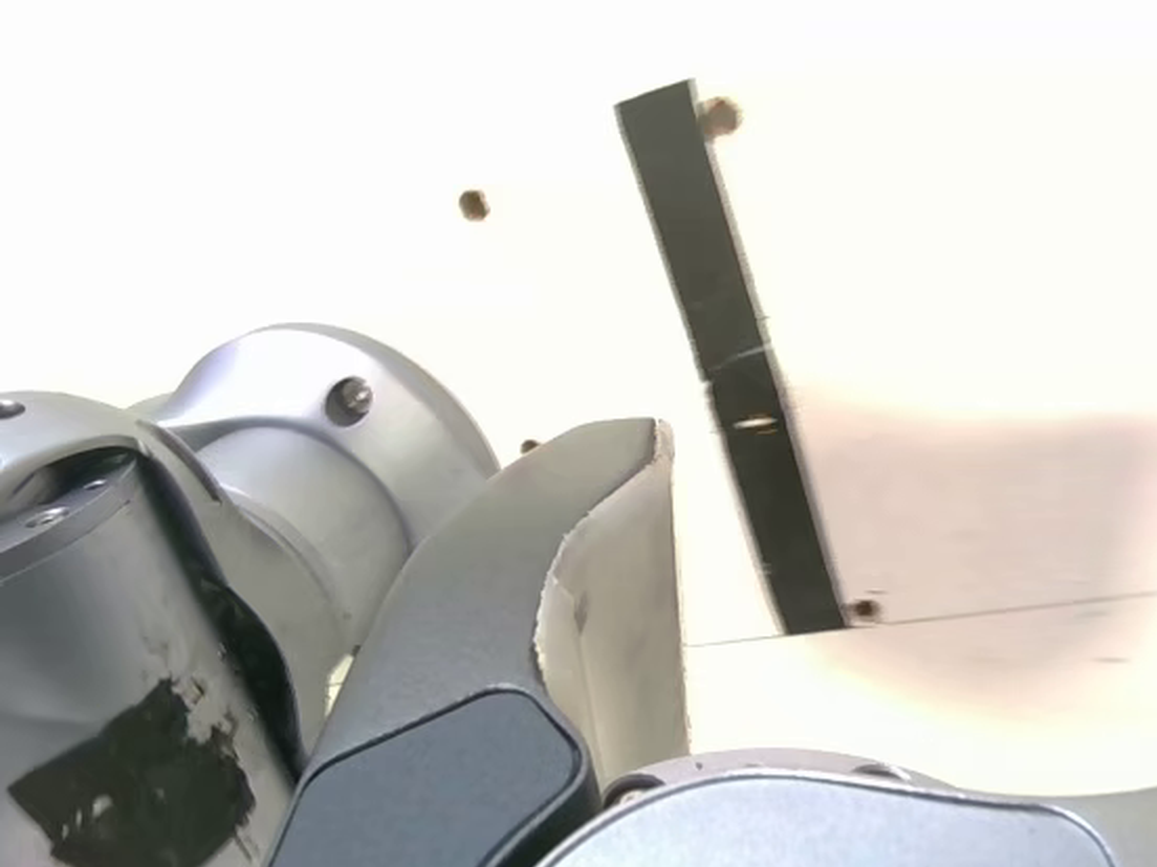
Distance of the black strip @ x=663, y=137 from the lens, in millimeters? 182 millimeters.
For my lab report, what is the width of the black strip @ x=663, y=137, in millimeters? 18 millimeters.
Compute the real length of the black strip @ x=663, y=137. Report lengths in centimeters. 15 centimeters.
